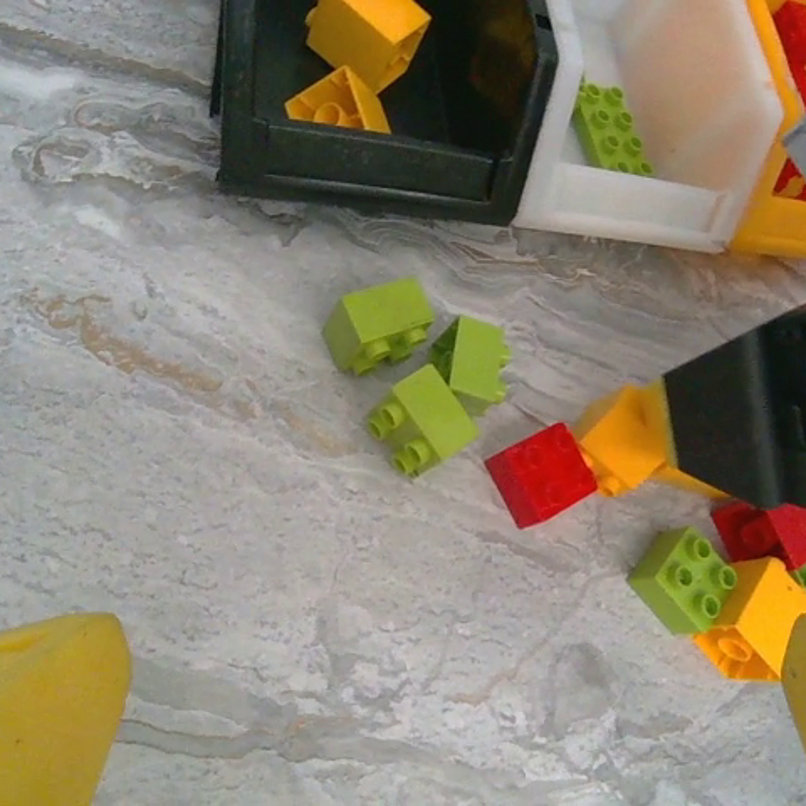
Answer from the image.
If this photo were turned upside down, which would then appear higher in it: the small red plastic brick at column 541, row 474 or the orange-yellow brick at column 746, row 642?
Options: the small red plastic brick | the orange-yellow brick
the orange-yellow brick
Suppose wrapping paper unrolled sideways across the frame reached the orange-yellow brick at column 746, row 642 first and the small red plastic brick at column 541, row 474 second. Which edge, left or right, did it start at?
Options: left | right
right
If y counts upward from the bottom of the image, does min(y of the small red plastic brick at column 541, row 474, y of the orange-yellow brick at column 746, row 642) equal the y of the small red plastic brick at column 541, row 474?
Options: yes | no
no
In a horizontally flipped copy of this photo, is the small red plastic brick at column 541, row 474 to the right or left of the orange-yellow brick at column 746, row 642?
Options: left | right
right
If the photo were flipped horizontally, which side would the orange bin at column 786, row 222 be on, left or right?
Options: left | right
left
